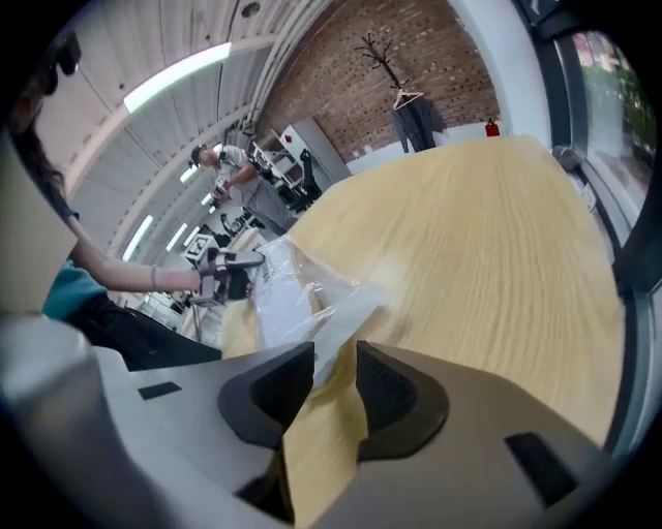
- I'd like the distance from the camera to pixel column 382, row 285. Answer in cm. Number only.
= 13.8
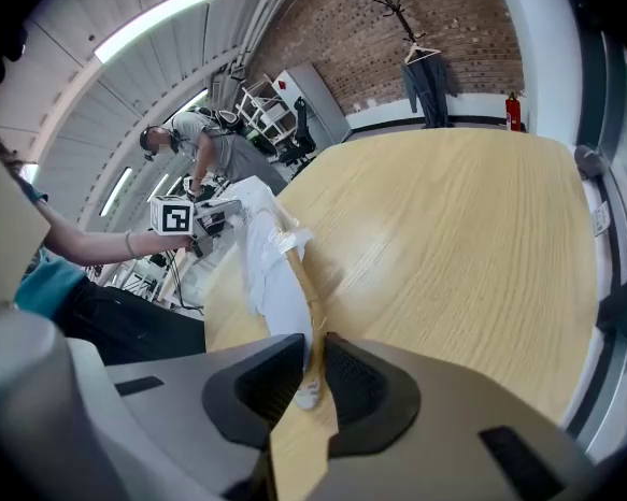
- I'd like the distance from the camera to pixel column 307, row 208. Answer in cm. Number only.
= 31.6
